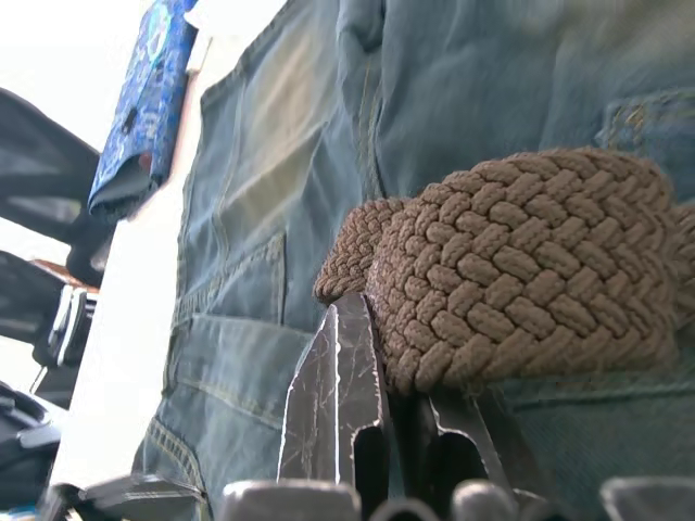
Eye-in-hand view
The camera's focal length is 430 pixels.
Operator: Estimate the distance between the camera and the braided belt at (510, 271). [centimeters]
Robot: It's roughly 6.2 cm from the lens.
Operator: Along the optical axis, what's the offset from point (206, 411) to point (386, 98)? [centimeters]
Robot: About -5.4 cm.
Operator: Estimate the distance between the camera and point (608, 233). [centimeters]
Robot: 6.2 cm.
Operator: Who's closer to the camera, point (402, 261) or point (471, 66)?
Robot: That's point (402, 261).
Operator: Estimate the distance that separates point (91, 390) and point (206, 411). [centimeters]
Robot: About 37.7 cm.
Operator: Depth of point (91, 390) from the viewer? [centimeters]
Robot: Roughly 52.3 cm.
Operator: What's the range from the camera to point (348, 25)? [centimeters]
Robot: Approximately 21.7 cm.
